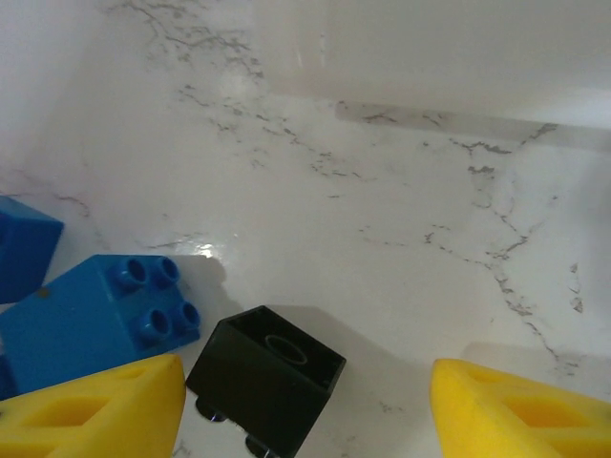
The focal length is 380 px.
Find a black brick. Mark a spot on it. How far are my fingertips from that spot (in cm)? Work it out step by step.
Where the fingertips would meet: at (307, 377), depth ≈ 9.3 cm
Black brick: at (264, 374), depth ≈ 8.7 cm
Ahead = object depth - fingertip depth = 8.7 - 9.3 = -0.6 cm
Right of the fingertips ≈ -1.0 cm
Down from the fingertips ≈ -0.3 cm
Total distance = √(ahead² + right² + down²) = √((-0.6)² + (-1.0)² + (-0.3)²) = 1.2 cm
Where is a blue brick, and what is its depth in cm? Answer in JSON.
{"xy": [91, 320], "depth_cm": 9.8}
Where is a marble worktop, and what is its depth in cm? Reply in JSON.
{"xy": [382, 191], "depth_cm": 11.4}
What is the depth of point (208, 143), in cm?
12.9
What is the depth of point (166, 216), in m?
0.131
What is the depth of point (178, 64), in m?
0.134
